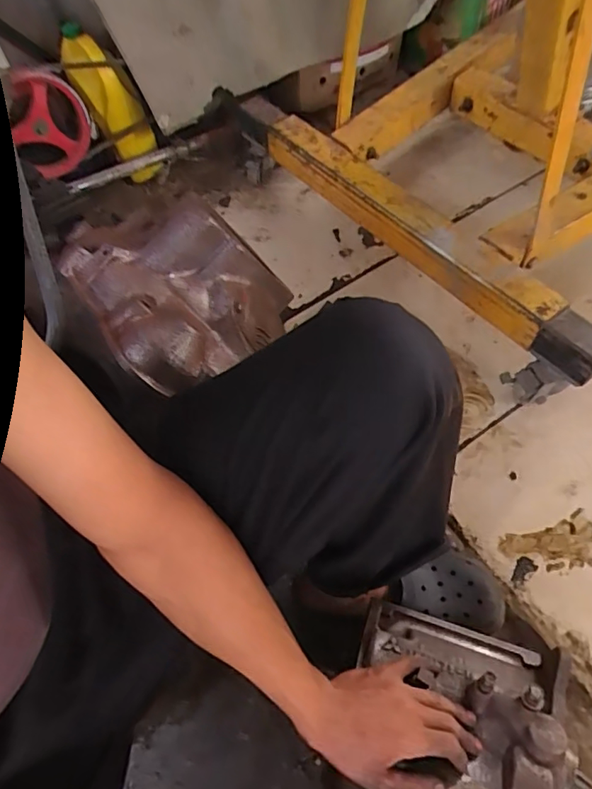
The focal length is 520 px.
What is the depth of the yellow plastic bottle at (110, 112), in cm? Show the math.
Edge pixels: (62, 23), (157, 172)
Actual size ~ 37.8 cm
Size in pixels = sqrt((157 - 62)**2 + (172 - 23)**2) = 177 px
Distance = focal length * actual size / size in pixels = 520 * 37.8 / 177 = 111.1 cm
